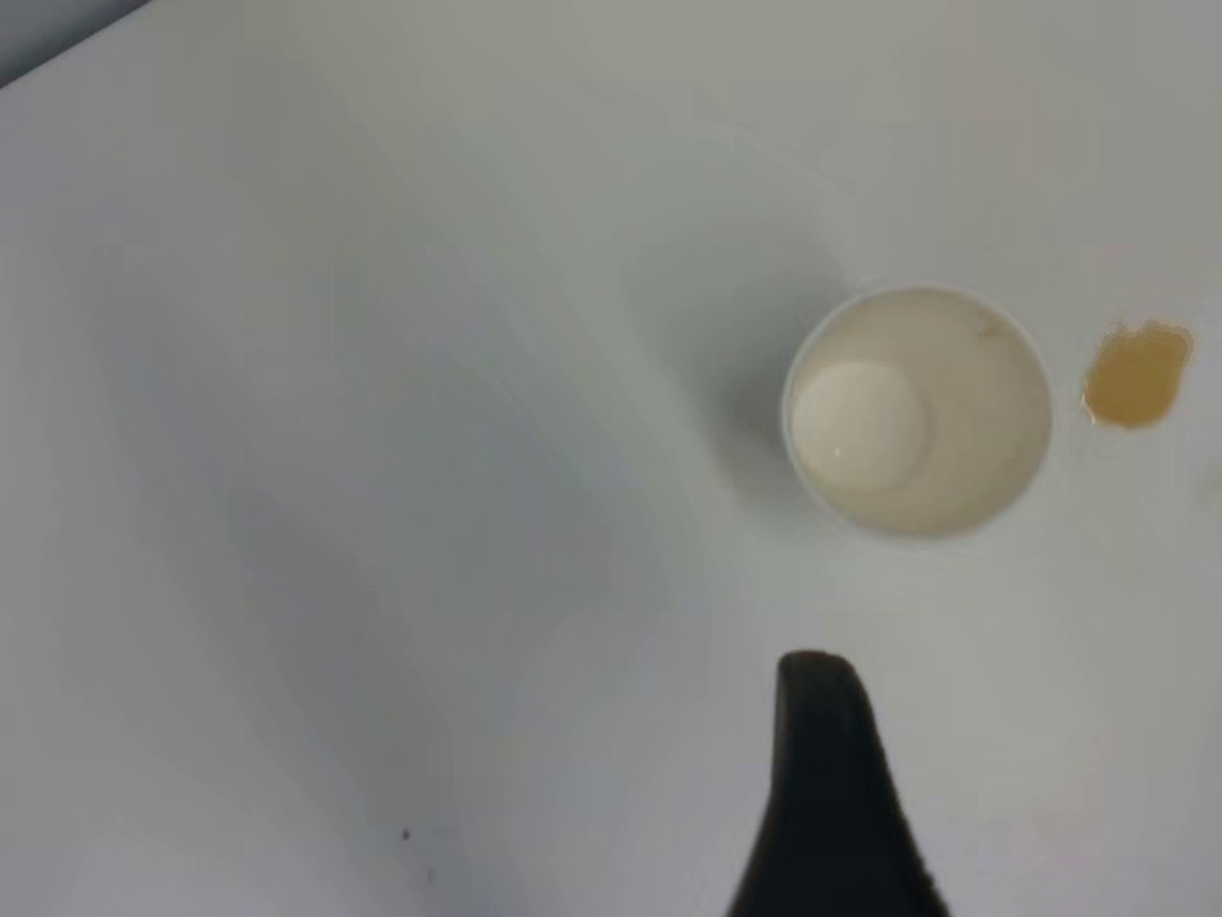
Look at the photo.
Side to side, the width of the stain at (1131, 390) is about thirty-five millimetres.
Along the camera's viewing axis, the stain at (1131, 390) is five hundred eight millimetres out.
